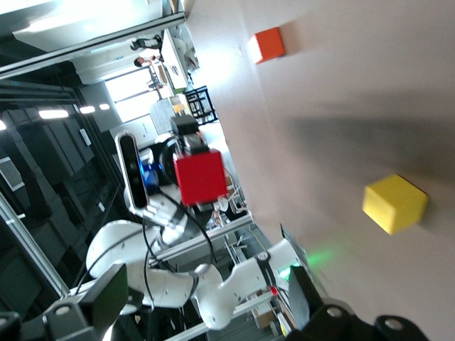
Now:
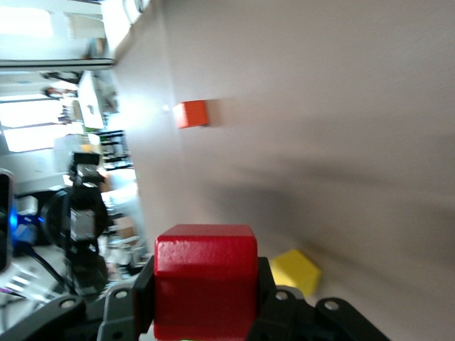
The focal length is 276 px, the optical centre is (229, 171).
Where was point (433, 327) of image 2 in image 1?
out of view
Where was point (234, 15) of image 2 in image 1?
out of view
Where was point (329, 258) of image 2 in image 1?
[439, 179]
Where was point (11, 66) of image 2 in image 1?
[105, 41]
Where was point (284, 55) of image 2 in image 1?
out of view
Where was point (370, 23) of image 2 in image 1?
out of view
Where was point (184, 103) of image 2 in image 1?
[257, 35]
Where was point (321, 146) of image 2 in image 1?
[426, 42]
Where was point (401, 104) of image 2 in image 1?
out of view
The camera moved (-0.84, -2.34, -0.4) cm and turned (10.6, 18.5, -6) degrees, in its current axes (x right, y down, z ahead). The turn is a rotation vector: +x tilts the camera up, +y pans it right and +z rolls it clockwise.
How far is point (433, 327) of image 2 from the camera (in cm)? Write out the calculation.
In image 1: out of view, so can't triangulate
Depth ≈ 26.0 cm
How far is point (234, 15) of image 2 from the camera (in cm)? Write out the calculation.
In image 1: out of view, so can't triangulate
Depth ≈ 41.9 cm
